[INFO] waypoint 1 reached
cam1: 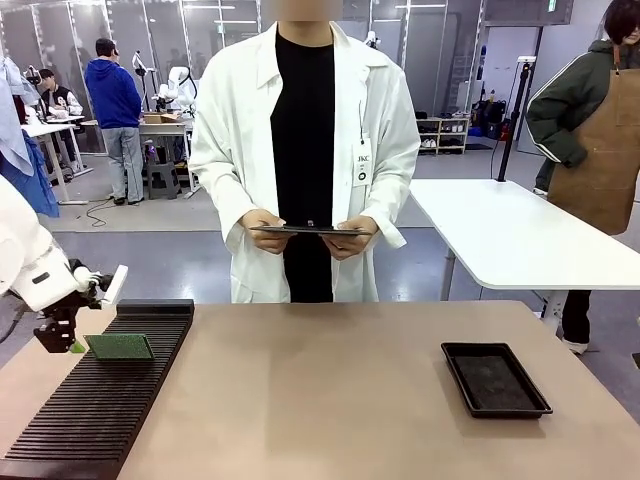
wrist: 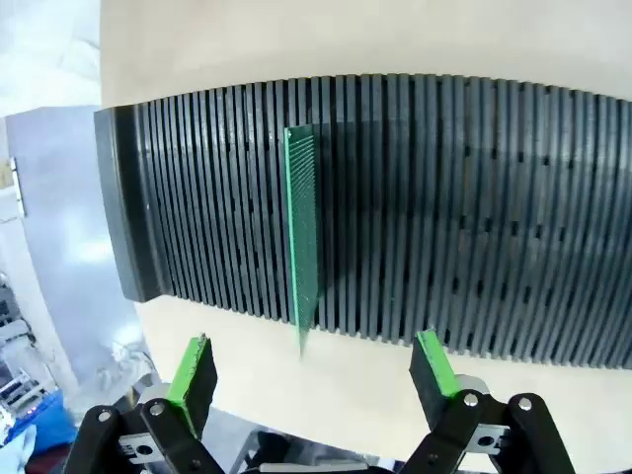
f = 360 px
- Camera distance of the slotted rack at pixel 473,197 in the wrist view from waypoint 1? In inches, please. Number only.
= 7.7
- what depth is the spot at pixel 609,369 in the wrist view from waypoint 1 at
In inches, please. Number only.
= 7.4
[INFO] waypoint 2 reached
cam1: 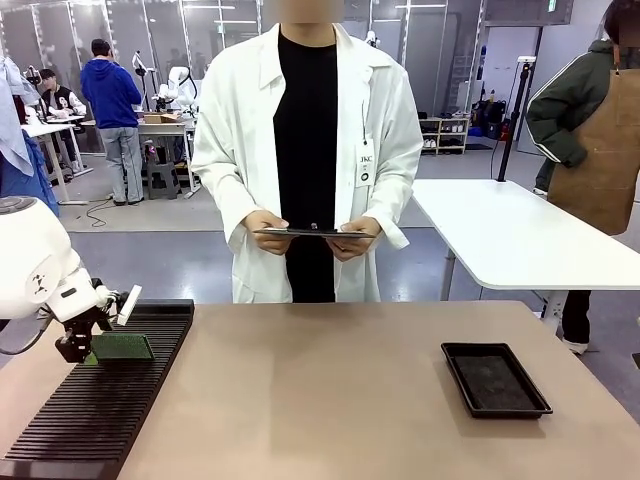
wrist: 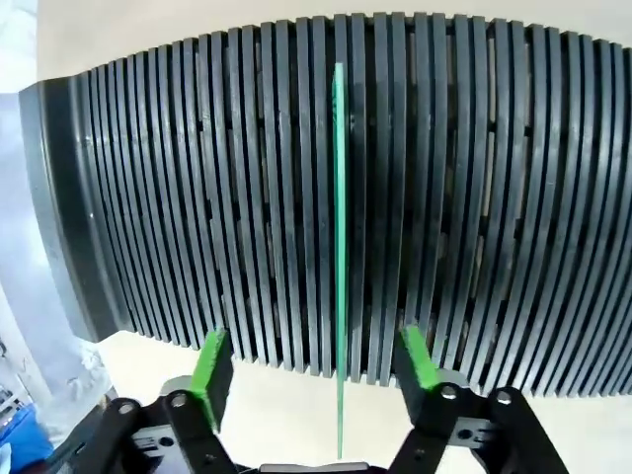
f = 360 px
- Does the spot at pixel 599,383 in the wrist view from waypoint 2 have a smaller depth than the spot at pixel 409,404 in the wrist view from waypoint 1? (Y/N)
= Y
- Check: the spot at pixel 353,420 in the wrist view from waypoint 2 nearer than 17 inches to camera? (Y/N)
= Y
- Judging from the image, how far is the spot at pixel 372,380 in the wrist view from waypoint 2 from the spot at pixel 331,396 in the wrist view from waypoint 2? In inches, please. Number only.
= 1.5
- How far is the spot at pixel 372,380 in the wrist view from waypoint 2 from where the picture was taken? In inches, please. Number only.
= 7.3
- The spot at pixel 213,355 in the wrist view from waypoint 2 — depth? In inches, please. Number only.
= 5.4
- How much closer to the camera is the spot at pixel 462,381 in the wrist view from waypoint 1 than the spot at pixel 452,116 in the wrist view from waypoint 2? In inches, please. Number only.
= 0.9
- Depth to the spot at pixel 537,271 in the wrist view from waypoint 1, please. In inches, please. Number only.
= 7.5
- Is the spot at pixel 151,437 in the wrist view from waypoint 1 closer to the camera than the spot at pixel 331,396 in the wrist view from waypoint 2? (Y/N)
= Y
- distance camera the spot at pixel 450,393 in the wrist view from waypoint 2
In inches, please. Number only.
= 4.3
